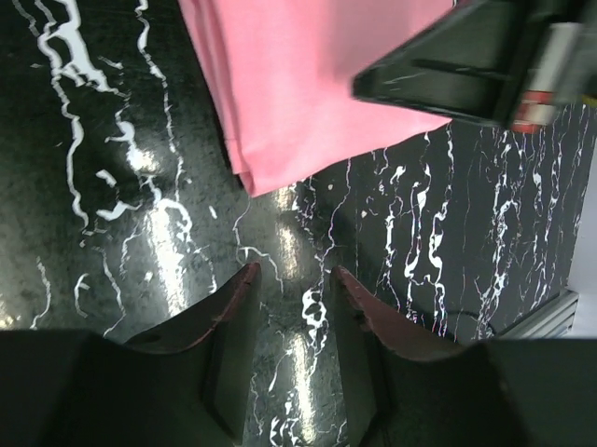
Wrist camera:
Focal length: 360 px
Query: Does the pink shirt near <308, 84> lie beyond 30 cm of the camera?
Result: no
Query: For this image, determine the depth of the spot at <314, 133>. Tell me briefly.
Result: Somewhere near 24.1 cm.
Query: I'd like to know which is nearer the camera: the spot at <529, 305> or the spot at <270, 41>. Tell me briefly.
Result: The spot at <270, 41>, it seems.
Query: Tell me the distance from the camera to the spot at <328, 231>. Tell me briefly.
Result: About 31.4 cm.
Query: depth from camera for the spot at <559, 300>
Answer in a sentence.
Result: The spot at <559, 300> sits about 67.6 cm away.
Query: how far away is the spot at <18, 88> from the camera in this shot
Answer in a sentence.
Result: I'd say 17.9 cm.
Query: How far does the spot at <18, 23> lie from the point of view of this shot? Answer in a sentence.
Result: The spot at <18, 23> sits about 17.3 cm away.
